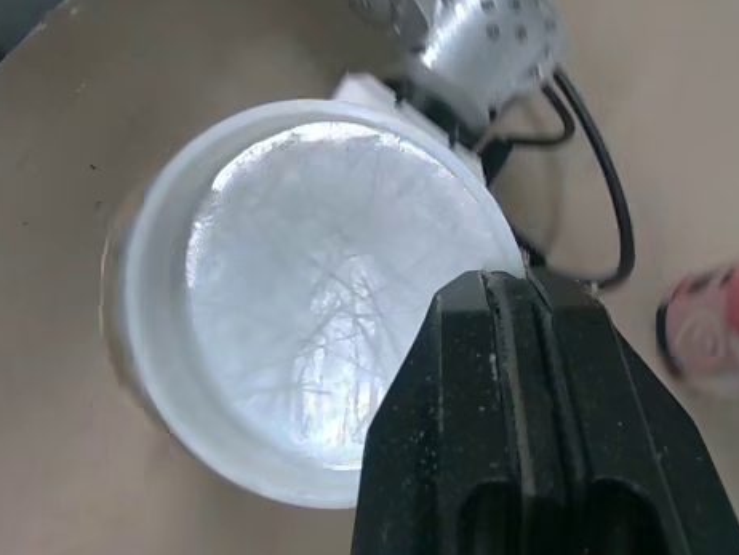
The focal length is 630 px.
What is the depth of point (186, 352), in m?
0.10
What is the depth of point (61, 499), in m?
0.22
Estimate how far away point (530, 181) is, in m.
0.32
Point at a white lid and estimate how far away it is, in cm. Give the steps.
Location: (296, 240)
Endpoints: (182, 439), (414, 125)
Span in pixels = sqrt((414 - 182)^2 + (439 - 125)^2) = 390 px
True span: about 6.5 cm
Depth = focal length * true span / span in pixels = 630 * 6.5 / 390 = 10.5 cm
